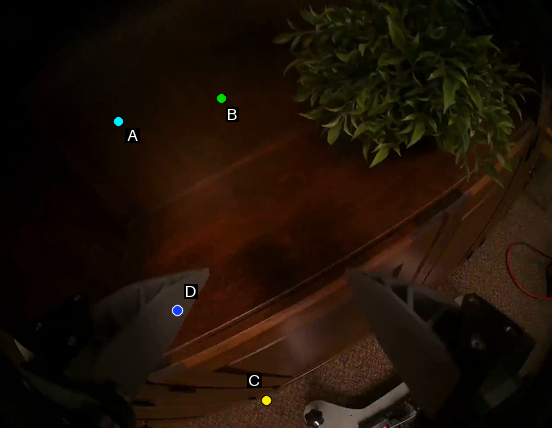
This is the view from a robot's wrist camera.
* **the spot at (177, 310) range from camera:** 8.5 centimetres.
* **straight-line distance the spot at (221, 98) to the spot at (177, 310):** 33.8 centimetres.
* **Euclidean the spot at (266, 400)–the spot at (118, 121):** 100.5 centimetres.
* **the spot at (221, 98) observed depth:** 32.7 centimetres.
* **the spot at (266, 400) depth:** 72.9 centimetres.
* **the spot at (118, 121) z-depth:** 28.2 centimetres.
